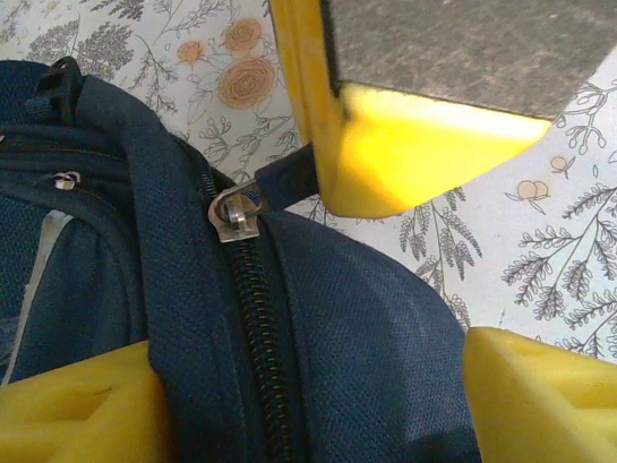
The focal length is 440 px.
With respect to the zipper near (x=255, y=305), the fingertips show up on the right side of the frame.
In the camera's frame, moving the zipper near (x=255, y=305) to where the backpack near (x=300, y=346) is takes 0.4 inches right, 0.4 inches down and 0.0 inches forward.
